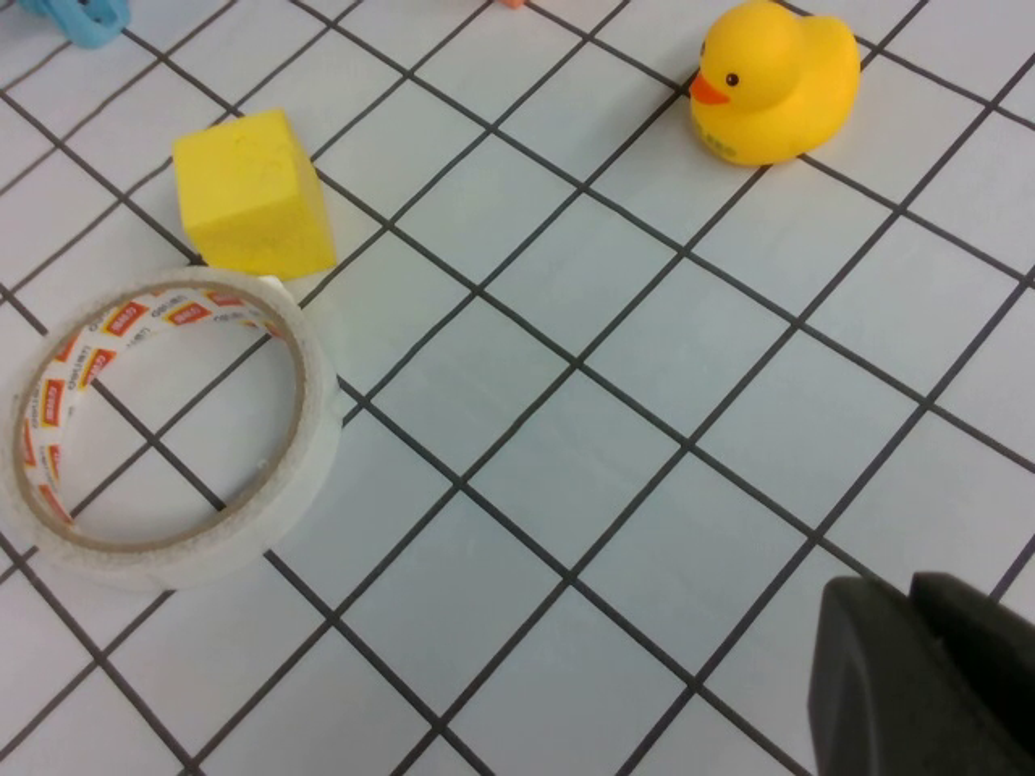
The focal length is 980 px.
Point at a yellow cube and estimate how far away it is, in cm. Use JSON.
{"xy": [251, 194], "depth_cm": 27.2}
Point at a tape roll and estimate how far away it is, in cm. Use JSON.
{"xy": [164, 424], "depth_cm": 28.2}
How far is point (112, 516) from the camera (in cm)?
27.0
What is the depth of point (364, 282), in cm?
29.6
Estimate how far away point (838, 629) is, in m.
0.11
